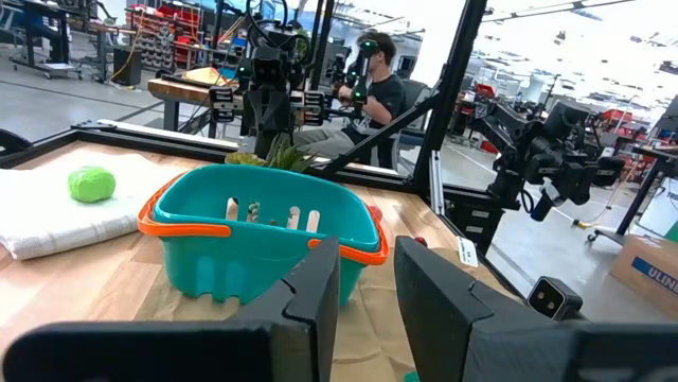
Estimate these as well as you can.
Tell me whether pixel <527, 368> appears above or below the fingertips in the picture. below
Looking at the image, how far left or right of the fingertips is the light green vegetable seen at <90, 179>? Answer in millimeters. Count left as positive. 318
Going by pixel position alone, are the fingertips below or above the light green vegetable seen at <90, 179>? below
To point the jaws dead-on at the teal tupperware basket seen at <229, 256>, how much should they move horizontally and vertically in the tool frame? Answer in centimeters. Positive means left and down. (10.9, 9.9)
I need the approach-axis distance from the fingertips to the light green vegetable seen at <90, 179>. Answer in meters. 0.300
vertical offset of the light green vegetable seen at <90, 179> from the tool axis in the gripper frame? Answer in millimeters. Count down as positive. 70
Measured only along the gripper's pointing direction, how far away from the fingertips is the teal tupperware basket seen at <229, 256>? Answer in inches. 6.6
